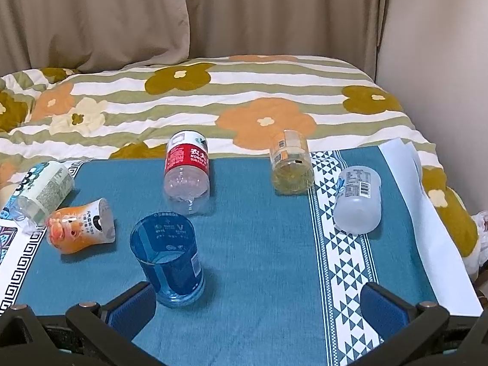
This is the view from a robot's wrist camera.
**If a printed copy of the photo were rotated by 180 degrees twice, where would the frosted white bottle seen at 358,199 be, left or right?**
right

**Would a gripper moving from the orange cartoon-printed cup seen at 82,226 to the frosted white bottle seen at 358,199 need to go rightward in the frame?**
yes

**Sweeping your eyes across this photo in one direction, from which side, right or left, should you start so that the orange cartoon-printed cup seen at 82,226 is seen before the amber jar seen at 291,162?**
left

